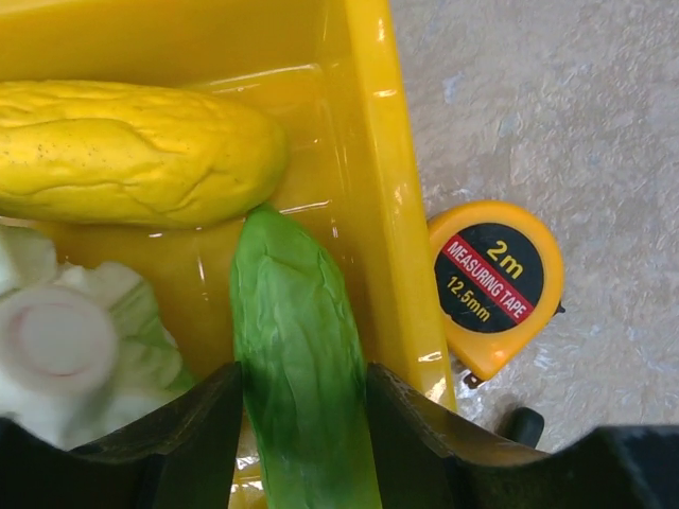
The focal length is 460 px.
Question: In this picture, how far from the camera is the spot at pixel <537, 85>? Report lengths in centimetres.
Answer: 18.9 centimetres, roughly.

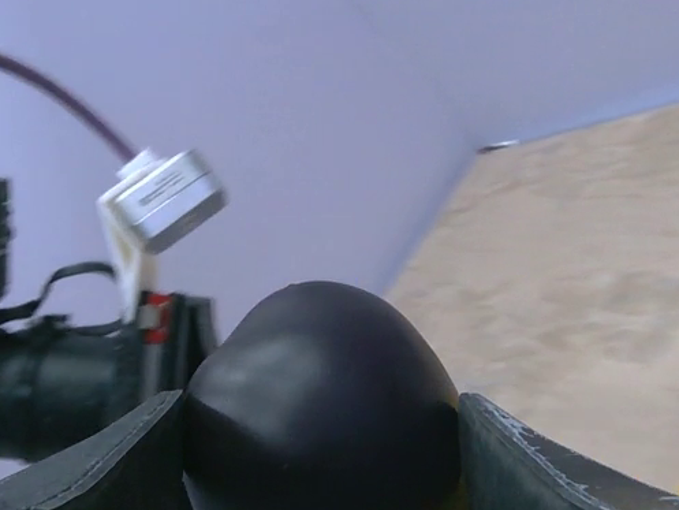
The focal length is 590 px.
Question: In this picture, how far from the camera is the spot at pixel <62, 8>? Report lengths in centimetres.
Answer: 62.6 centimetres, roughly.

